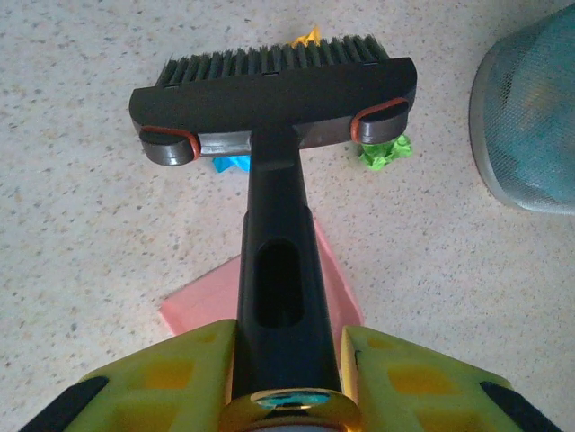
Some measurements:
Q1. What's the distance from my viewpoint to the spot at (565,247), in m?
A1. Approximately 0.483 meters.

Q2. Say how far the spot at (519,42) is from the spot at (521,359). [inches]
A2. Approximately 15.2 inches.

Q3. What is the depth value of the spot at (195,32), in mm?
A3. Approximately 257 millimeters.

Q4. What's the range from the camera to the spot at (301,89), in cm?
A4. Approximately 15.6 centimeters.

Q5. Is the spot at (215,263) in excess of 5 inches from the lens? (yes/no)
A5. Yes.

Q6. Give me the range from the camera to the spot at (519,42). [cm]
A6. Approximately 35.8 centimeters.

